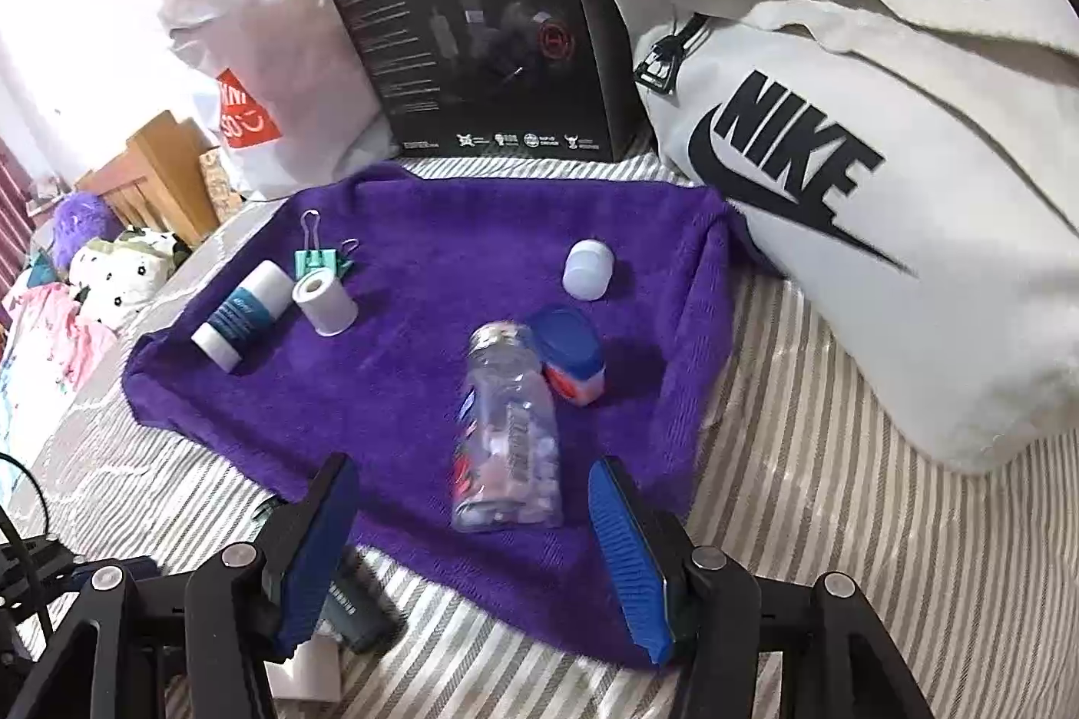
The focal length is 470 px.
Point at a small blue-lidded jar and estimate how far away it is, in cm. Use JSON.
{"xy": [564, 338], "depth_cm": 17.8}
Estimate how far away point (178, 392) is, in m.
0.272
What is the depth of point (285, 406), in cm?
25.1
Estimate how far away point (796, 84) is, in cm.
13.6
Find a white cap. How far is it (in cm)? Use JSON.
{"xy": [206, 338], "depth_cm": 26.8}
